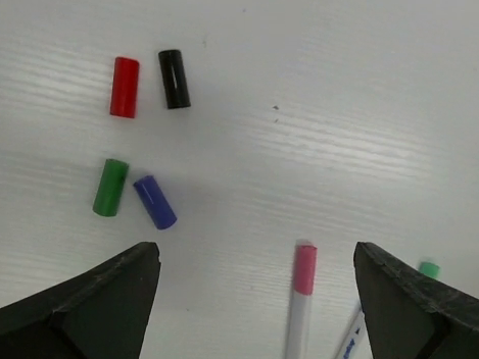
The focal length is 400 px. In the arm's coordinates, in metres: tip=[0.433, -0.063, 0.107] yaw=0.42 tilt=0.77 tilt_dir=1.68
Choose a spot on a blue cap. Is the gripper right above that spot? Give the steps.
Blue cap: at (156, 204)
Where the gripper would land: (217, 207)
Gap right in the picture ≈ -0.035 m
Gap up in the picture ≈ 0.005 m
Picture right, in the arm's axes = (cos(yaw), sin(yaw)) = (cos(0.42), sin(0.42)) = (0.913, 0.408)
Picture up, in the arm's axes = (-sin(yaw), cos(yaw)) = (-0.408, 0.913)
Move = gap right × picture right + gap up × picture up = -0.035 × (0.913, 0.408) + 0.005 × (-0.408, 0.913) = (-0.034, -0.010) m
Goal = tip + move = (0.433, -0.063) + (-0.034, -0.010) = (0.399, -0.073) m
Distance to move = √((-0.034)² + (-0.010)²) = 0.035 m
Lined up (within 0.02 m)? 0.035 ≥ 0.02, so no
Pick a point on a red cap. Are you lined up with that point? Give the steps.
Red cap: at (127, 67)
Where the gripper would land: (217, 207)
Gap right in the picture ≈ -0.046 m
Gap up in the picture ≈ 0.078 m
Picture right, in the arm's axes = (cos(yaw), sin(yaw)) = (cos(0.42), sin(0.42)) = (0.913, 0.408)
Picture up, in the arm's axes = (-sin(yaw), cos(yaw)) = (-0.408, 0.913)
Move = gap right × picture right + gap up × picture up = -0.046 × (0.913, 0.408) + 0.078 × (-0.408, 0.913) = (-0.074, 0.052) m
Goal = tip + move = (0.433, -0.063) + (-0.074, 0.052) = (0.359, -0.011) m
Distance to move = √((-0.074)² + 0.052²) = 0.090 m
Lined up (within 0.02 m)? 0.090 ≥ 0.02, so no
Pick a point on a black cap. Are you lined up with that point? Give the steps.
Black cap: at (172, 67)
Where the gripper would land: (217, 207)
Gap right in the picture ≈ -0.024 m
Gap up in the picture ≈ 0.077 m
Picture right, in the arm's axes = (cos(yaw), sin(yaw)) = (cos(0.42), sin(0.42)) = (0.913, 0.408)
Picture up, in the arm's axes = (-sin(yaw), cos(yaw)) = (-0.408, 0.913)
Move = gap right × picture right + gap up × picture up = -0.024 × (0.913, 0.408) + 0.077 × (-0.408, 0.913) = (-0.053, 0.061) m
Goal = tip + move = (0.433, -0.063) + (-0.053, 0.061) = (0.380, -0.002) m
Distance to move = √((-0.053)² + 0.061²) = 0.081 m
Lined up (within 0.02 m)? 0.081 ≥ 0.02, so no
